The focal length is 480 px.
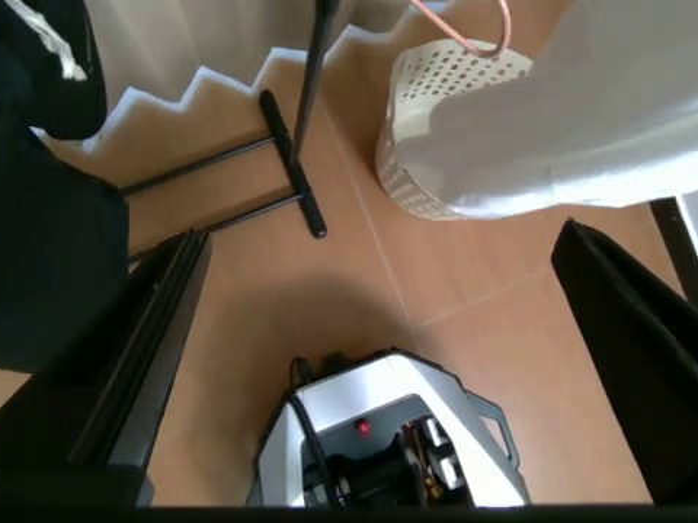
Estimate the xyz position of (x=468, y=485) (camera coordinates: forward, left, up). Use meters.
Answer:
(1.054, -0.263, -0.495)

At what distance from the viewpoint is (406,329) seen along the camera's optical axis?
128.5 cm

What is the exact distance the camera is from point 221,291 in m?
1.207

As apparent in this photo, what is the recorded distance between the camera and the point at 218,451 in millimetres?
1176

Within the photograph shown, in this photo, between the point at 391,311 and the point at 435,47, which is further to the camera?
the point at 391,311

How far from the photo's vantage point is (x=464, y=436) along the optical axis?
1.038 meters

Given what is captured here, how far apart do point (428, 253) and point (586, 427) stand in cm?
67.4

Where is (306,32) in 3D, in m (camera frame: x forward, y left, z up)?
(1.166, 0.107, 0.561)

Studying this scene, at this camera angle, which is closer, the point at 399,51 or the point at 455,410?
the point at 455,410

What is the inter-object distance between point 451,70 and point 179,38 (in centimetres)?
61.3

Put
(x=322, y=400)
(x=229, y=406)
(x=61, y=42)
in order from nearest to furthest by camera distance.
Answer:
(x=61, y=42) < (x=322, y=400) < (x=229, y=406)

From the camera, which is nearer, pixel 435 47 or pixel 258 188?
pixel 435 47

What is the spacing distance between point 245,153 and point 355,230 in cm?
34.9

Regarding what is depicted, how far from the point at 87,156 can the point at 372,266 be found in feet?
2.505

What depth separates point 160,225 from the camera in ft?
3.894

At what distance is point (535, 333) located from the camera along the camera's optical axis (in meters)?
1.352

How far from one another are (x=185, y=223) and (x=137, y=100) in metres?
0.329

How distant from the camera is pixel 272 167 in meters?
1.244

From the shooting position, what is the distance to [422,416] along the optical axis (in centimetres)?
105.0

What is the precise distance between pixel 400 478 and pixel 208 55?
1.062 metres

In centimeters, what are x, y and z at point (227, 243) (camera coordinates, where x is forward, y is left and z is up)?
(121.6, 31.1, 4.7)

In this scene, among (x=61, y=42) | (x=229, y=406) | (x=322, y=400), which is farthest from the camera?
(x=229, y=406)

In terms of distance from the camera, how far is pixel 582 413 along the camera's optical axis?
135.5 cm
